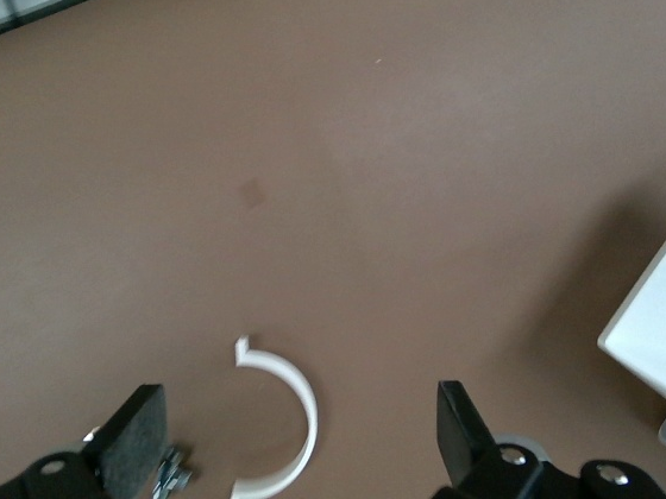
Counting only the direction the gripper points, the white curved strip at column 251, row 359 is ahead of the jaw tips by 34.5 centimetres.
Relative to the jaws, the side-to-side position of the white curved strip at column 251, row 359 is 8.2 centimetres to the left.
